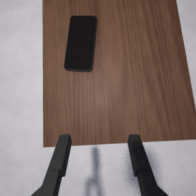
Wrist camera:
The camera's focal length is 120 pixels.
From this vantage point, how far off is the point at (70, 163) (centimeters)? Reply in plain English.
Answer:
Seen from the camera, the point at (70, 163) lies at a depth of 28.8cm.
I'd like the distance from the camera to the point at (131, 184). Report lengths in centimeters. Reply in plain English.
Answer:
The point at (131, 184) lies at roughly 26.9cm from the camera.
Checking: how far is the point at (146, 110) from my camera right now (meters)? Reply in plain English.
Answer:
The distance from the camera to the point at (146, 110) is 0.286m.
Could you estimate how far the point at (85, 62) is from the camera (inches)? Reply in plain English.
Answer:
Looking through the camera, the point at (85, 62) is about 12.2in away.
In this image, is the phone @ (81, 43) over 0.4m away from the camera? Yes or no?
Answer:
No.
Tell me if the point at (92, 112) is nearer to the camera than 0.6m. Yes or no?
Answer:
Yes.
